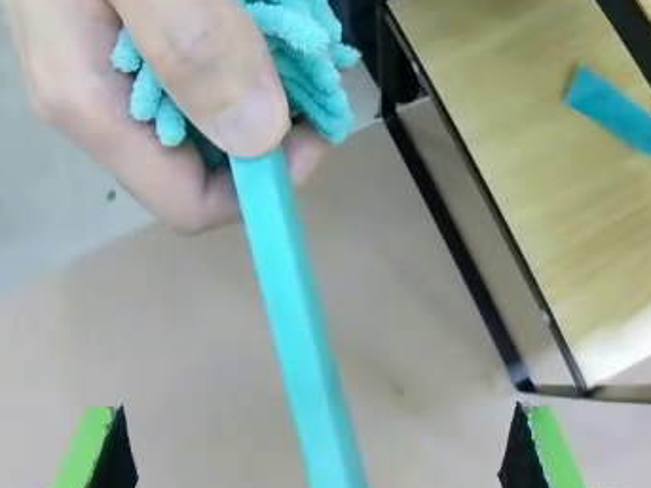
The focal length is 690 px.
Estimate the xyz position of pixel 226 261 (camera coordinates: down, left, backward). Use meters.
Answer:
(0.012, 0.067, -0.464)

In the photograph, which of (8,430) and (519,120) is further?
(8,430)

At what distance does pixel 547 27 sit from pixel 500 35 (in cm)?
2.4

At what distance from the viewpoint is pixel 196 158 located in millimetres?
159

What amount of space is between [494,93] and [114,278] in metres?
0.296

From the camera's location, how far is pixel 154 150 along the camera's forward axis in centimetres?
15.2

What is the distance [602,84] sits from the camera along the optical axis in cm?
29.5

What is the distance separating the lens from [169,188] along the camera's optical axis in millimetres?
156

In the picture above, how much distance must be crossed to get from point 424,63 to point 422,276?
6.97 inches

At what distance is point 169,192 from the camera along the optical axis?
0.512ft

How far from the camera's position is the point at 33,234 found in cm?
146.6

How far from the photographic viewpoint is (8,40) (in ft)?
5.196

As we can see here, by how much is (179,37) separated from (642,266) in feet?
0.758

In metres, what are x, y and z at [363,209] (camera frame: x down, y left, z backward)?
(-0.023, -0.026, -0.462)

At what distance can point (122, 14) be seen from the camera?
132 millimetres

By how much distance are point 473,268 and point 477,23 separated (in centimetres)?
18.3

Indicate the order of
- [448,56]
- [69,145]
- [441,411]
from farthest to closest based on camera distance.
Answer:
[69,145], [441,411], [448,56]

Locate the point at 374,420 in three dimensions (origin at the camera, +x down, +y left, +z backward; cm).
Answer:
(11.3, -3.2, -43.3)

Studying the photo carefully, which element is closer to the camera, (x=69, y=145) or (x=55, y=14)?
(x=55, y=14)

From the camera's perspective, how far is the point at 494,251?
448 millimetres

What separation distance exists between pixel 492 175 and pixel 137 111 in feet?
0.614

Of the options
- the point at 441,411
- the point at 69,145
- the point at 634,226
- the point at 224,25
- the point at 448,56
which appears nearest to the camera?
the point at 224,25

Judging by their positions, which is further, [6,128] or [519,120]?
[6,128]
